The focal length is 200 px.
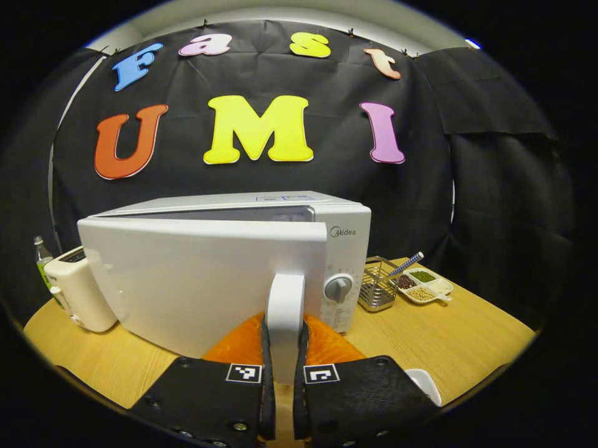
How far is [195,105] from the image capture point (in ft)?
1.533

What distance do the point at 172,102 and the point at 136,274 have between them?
0.664 meters

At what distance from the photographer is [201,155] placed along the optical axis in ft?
1.644

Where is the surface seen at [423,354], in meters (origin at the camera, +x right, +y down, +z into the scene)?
(0.205, 0.235, 0.204)

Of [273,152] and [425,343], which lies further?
[273,152]

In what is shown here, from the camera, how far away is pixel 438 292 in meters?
0.357

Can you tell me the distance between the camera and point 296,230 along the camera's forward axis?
0.372ft

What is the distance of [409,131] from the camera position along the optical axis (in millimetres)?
639

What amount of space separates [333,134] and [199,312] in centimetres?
65.4

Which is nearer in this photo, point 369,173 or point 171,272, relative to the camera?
point 171,272

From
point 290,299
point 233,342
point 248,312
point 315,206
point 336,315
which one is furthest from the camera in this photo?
point 336,315

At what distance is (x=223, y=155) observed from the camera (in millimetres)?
519

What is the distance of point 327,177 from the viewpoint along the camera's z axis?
1.965 ft

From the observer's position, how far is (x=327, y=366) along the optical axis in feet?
0.199

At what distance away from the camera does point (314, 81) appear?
554 mm

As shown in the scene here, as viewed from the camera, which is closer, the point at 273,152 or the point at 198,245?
the point at 198,245

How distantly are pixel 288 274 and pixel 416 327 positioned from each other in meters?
0.336

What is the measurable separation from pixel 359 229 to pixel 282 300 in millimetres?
146

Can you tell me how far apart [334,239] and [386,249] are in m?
0.561

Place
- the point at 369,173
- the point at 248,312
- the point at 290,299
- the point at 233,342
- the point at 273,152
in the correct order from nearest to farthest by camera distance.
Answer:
the point at 233,342, the point at 290,299, the point at 248,312, the point at 273,152, the point at 369,173

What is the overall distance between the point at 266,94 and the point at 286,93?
72 mm

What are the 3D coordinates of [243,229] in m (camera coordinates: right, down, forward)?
(-0.032, 0.003, 0.111)

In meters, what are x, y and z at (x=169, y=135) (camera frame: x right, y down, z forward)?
(-0.390, -0.310, 0.458)
